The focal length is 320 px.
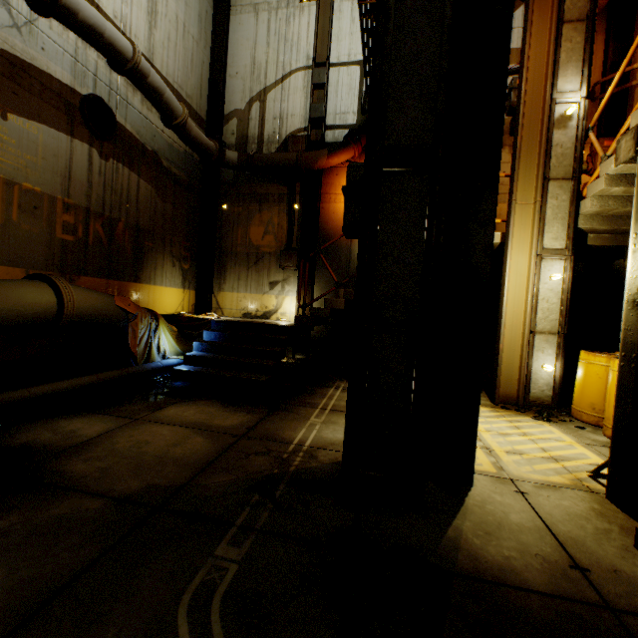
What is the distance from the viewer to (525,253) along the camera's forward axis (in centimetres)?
627

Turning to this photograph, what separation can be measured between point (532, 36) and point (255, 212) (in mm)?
7663

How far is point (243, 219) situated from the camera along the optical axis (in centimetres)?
1030

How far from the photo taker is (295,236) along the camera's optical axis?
32.7 feet

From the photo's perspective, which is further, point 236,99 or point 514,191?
point 236,99

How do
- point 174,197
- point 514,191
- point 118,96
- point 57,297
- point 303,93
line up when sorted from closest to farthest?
point 57,297 < point 514,191 < point 118,96 < point 174,197 < point 303,93

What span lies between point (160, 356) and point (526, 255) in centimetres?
789

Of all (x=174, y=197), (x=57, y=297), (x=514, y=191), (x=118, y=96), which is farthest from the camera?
(x=174, y=197)

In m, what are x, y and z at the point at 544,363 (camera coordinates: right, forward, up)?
(4.45, 6.29, -0.87)

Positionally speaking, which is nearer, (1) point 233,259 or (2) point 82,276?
(2) point 82,276

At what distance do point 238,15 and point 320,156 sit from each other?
19.4 feet

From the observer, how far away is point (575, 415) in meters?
5.55

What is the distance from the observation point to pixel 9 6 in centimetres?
498

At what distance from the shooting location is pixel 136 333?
6297 mm

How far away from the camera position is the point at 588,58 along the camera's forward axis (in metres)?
6.03

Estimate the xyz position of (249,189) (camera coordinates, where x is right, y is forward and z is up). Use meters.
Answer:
(-2.22, 10.24, 4.14)

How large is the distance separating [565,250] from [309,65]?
29.5ft

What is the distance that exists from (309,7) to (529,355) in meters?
11.7

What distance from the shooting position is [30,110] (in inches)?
211

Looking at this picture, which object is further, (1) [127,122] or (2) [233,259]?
(2) [233,259]

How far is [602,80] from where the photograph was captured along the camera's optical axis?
805cm

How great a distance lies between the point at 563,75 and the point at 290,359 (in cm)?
894

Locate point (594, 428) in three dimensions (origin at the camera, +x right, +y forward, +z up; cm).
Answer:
(454, 525, -180)
